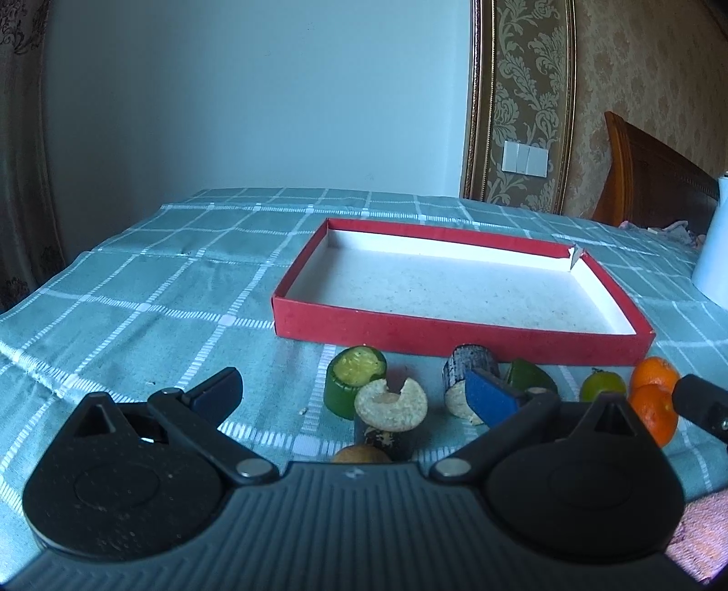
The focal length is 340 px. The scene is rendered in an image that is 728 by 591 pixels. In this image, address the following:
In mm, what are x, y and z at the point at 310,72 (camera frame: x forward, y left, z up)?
(725, 111, 543)

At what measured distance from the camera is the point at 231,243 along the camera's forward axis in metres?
0.398

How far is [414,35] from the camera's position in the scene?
70.3cm

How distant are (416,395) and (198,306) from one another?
0.673 feet

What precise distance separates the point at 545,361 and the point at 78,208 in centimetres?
112.1

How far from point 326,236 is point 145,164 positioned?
0.702m

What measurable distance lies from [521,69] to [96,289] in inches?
41.42

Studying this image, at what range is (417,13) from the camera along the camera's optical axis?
670mm

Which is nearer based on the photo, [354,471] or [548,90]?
[354,471]

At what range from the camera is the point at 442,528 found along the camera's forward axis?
4.4cm

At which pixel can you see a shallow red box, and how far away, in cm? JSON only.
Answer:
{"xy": [455, 337], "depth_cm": 21.2}

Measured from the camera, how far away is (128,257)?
352 mm

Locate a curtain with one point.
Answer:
[23,182]

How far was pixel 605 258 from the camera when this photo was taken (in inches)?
17.10

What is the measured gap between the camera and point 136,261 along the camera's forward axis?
1.134ft

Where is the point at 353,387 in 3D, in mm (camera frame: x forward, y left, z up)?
(168, 0, -50)

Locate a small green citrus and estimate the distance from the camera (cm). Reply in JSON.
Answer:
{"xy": [601, 384], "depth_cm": 16.2}

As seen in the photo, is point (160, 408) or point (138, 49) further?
point (138, 49)

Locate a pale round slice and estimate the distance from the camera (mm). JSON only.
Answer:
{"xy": [391, 405], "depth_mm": 151}

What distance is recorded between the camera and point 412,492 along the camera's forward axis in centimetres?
5.4

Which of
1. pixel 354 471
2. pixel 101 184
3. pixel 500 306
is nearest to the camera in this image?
pixel 354 471
